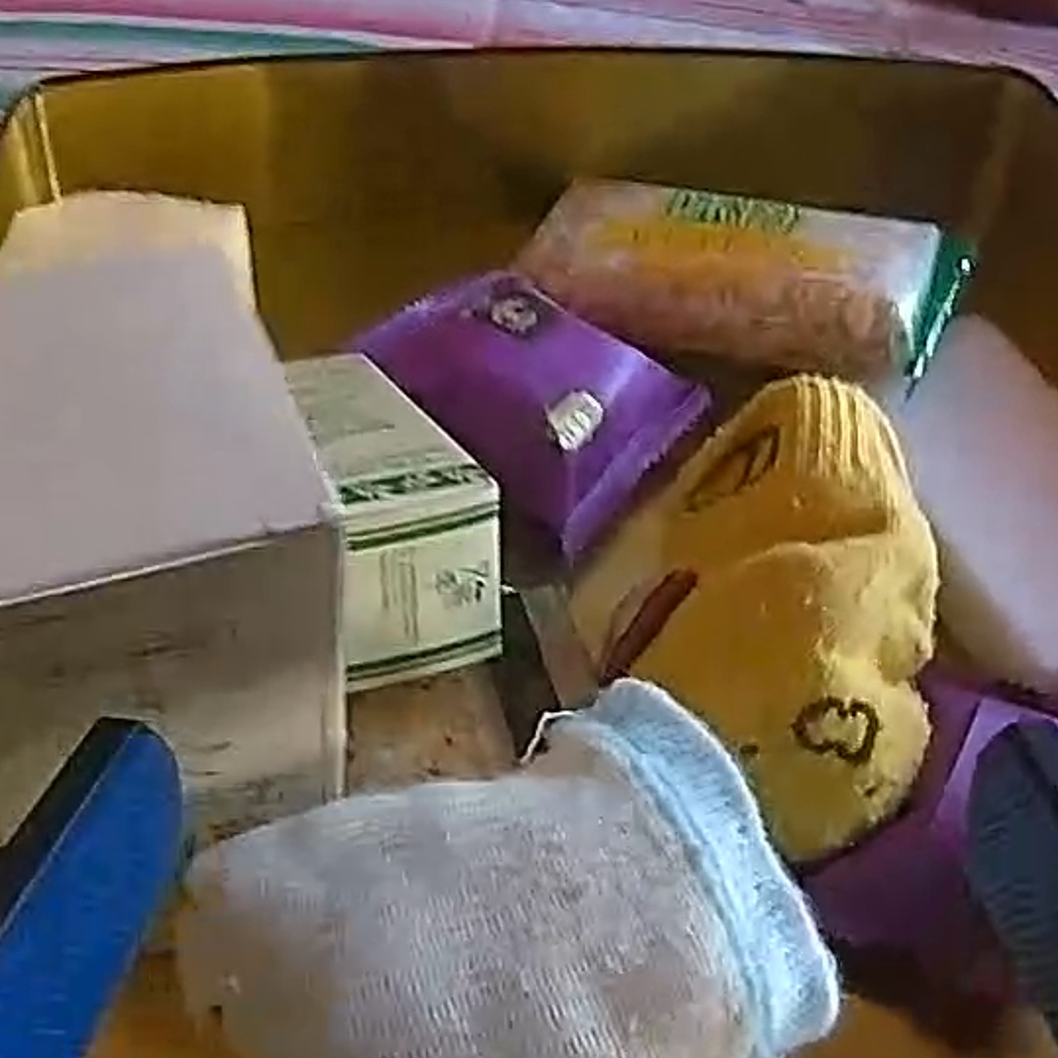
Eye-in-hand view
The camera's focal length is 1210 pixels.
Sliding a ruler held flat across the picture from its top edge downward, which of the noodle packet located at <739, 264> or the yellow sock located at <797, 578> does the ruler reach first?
The noodle packet
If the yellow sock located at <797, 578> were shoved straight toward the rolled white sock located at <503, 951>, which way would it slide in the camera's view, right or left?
Left
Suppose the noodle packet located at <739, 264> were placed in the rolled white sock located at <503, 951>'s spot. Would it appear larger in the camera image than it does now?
Yes
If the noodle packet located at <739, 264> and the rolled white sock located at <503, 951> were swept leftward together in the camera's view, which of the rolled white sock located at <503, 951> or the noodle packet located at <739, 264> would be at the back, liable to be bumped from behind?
The noodle packet
